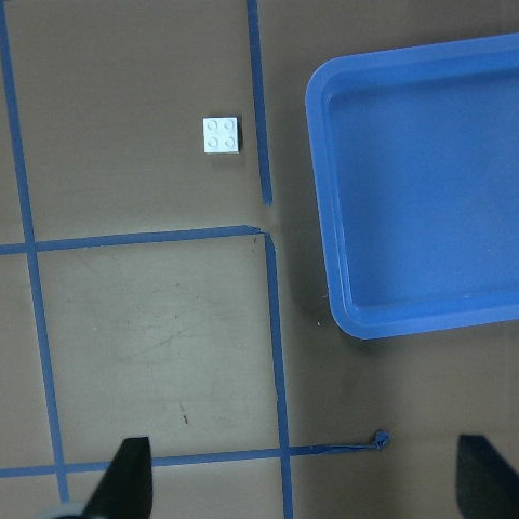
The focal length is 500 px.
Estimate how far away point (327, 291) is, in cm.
51.6
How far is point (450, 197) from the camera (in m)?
0.503
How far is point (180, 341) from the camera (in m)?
0.521
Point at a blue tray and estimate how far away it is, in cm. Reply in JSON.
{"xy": [461, 151], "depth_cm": 49.8}
